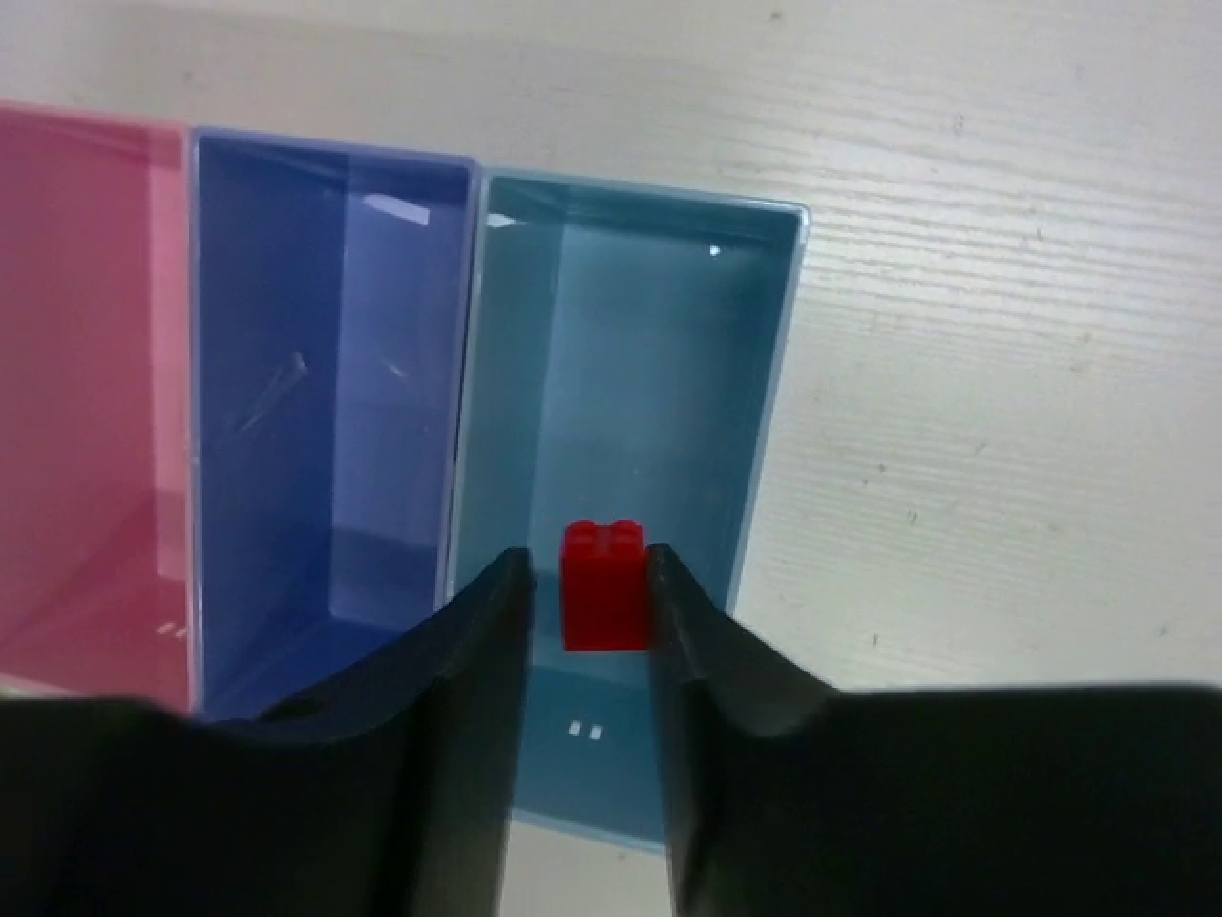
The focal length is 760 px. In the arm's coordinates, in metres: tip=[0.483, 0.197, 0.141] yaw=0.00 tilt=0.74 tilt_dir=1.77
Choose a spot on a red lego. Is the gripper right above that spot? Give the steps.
Red lego: pixel (604, 577)
Spot straight below the gripper: (588, 561)
Gap right in the image ~ 0.005 m
Gap up in the image ~ 0.000 m
Image right, in the arm's axes = (cos(yaw), sin(yaw)) = (cos(0.00), sin(0.00)) = (1.000, 0.000)
Image up, in the arm's axes = (-sin(yaw), cos(yaw)) = (0.000, 1.000)
Move = gap right * image right + gap up * image up = 0.005 * (1.000, 0.000) + 0.000 * (0.000, 1.000) = (0.005, 0.000) m
Target = tip + move = (0.483, 0.197) + (0.005, 0.000) = (0.488, 0.197) m
Length of the move = sqrt(0.005**2 + 0.000**2) = 0.005 m
Lined up (within 0.02 m)? 0.005 < 0.02, so yes
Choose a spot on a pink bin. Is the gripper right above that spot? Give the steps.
Pink bin: pixel (96, 459)
Spot straight below the gripper: (588, 561)
Gap right in the image ~ -0.189 m
Gap up in the image ~ 0.007 m
Image right, in the arm's axes = (cos(yaw), sin(yaw)) = (cos(0.00), sin(0.00)) = (1.000, 0.000)
Image up, in the arm's axes = (-sin(yaw), cos(yaw)) = (0.000, 1.000)
Move = gap right * image right + gap up * image up = -0.189 * (1.000, 0.000) + 0.007 * (0.000, 1.000) = (-0.189, 0.007) m
Target = tip + move = (0.483, 0.197) + (-0.189, 0.007) = (0.294, 0.204) m
Length of the move = sqrt((-0.189)**2 + 0.007**2) = 0.189 m
Lined up (within 0.02 m)? 0.189 >= 0.02, so no
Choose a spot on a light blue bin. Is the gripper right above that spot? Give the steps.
Light blue bin: pixel (631, 304)
Spot straight below the gripper: (588, 561)
Gap right in the image ~ -0.006 m, ignoring height (the point only appears right of the landing spot because of the viewpoint)
Gap up in the image ~ 0.055 m
Image right, in the arm's axes = (cos(yaw), sin(yaw)) = (cos(0.00), sin(0.00)) = (1.000, 0.000)
Image up, in the arm's axes = (-sin(yaw), cos(yaw)) = (0.000, 1.000)
Move = gap right * image right + gap up * image up = -0.006 * (1.000, 0.000) + 0.055 * (0.000, 1.000) = (-0.006, 0.055) m
Target = tip + move = (0.483, 0.197) + (-0.006, 0.055) = (0.477, 0.252) m
Length of the move = sqrt((-0.006)**2 + 0.055**2) = 0.055 m
Lined up (within 0.02 m)? 0.055 >= 0.02, so no
